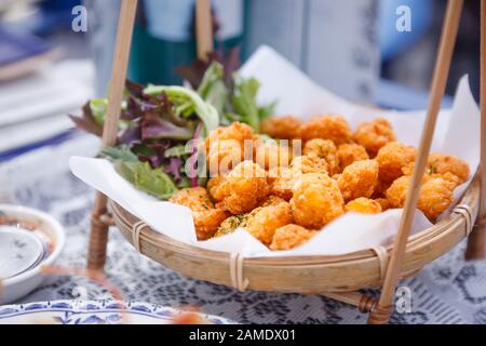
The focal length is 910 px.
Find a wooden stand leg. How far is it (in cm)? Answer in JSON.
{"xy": [97, 235], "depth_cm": 61.3}
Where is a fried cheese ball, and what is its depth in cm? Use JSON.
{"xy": [427, 195], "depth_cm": 55.3}
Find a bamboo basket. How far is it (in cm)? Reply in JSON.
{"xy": [302, 267], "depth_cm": 50.2}
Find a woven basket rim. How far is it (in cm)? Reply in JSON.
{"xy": [305, 258], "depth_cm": 50.4}
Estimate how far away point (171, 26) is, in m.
0.811
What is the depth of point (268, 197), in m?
0.566
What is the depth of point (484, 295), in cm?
59.6
